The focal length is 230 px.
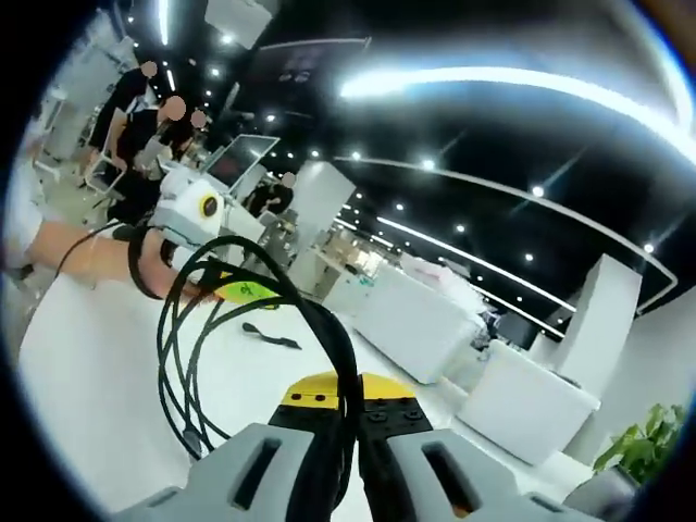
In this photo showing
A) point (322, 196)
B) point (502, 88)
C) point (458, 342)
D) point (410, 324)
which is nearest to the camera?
point (458, 342)

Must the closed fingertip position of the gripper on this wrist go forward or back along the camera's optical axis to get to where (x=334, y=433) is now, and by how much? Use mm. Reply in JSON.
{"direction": "back", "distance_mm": 72}

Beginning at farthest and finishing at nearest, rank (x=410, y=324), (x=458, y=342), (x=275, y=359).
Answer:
(x=410, y=324)
(x=458, y=342)
(x=275, y=359)

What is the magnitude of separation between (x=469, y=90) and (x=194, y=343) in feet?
8.85

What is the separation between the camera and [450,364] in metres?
0.69

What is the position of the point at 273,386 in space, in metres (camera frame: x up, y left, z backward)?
(-0.185, 0.126, -0.288)

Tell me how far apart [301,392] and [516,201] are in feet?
11.73

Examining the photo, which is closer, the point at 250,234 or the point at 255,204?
the point at 250,234

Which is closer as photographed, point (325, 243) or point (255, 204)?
point (255, 204)

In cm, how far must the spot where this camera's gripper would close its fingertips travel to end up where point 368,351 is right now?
61.8

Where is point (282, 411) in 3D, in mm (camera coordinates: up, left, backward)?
(-53, 27, -65)

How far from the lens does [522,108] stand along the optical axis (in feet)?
4.57

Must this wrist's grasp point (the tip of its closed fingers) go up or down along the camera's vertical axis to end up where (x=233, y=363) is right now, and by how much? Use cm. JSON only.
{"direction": "down", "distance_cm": 9.4}

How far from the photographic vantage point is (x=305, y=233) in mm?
4853

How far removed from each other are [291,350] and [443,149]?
3.23m

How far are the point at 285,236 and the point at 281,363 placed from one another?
0.28m

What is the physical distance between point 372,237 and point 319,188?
1.75m

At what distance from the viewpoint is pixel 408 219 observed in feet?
17.02

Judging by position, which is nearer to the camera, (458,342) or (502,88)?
(458,342)

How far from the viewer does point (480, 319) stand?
1.995 feet

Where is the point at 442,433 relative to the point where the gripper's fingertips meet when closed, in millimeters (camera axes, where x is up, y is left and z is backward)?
(4, -14, 76)

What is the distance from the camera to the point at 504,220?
3225 millimetres

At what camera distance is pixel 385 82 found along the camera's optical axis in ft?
5.69

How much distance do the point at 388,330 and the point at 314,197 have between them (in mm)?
4824

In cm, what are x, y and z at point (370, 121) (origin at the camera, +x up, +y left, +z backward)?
(223.6, -18.7, -318.4)

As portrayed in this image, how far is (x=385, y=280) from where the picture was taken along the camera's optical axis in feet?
2.69

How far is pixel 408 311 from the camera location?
2.389 feet
